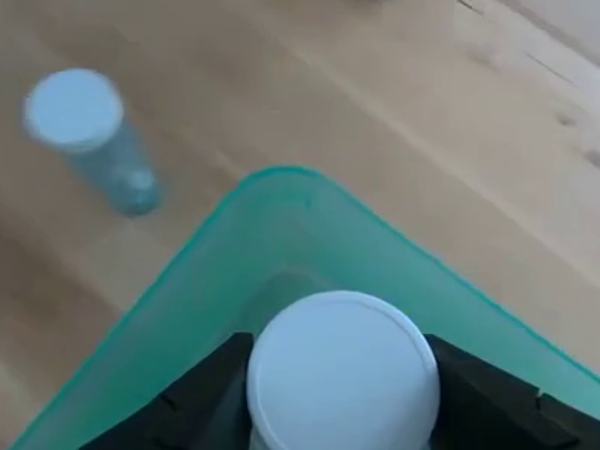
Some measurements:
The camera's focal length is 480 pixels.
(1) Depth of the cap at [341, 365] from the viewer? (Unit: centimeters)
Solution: 9.1 cm
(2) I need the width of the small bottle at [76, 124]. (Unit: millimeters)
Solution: 26 mm
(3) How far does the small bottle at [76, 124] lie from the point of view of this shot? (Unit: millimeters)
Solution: 148 mm
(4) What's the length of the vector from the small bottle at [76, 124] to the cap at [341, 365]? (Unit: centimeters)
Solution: 11.4 cm
